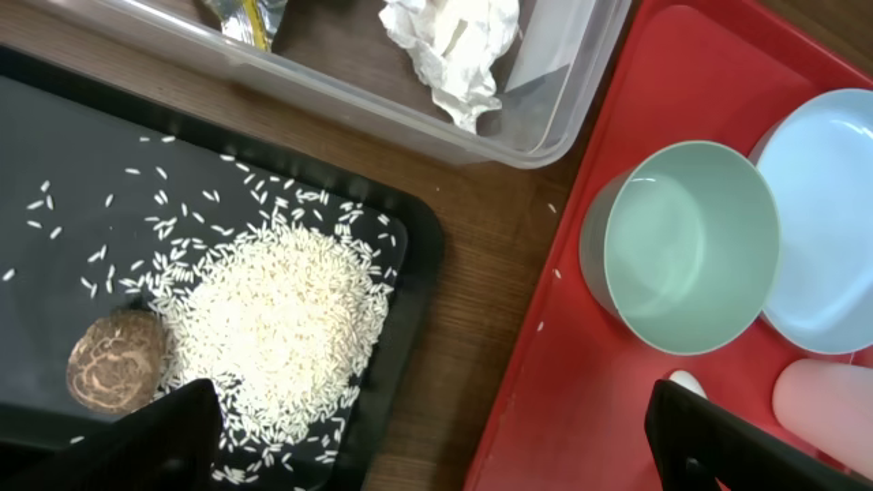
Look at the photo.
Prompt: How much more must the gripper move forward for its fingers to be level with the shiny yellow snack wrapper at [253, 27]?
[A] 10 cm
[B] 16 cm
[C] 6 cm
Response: [B] 16 cm

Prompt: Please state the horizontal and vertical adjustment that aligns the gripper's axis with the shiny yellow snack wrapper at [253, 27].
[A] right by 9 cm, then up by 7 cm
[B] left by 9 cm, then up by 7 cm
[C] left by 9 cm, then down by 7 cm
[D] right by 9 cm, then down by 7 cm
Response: [B] left by 9 cm, then up by 7 cm

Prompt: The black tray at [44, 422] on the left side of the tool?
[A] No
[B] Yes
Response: [B] Yes

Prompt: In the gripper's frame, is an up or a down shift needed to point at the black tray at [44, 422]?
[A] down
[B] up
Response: [A] down

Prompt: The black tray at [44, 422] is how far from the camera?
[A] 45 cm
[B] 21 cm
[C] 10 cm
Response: [B] 21 cm

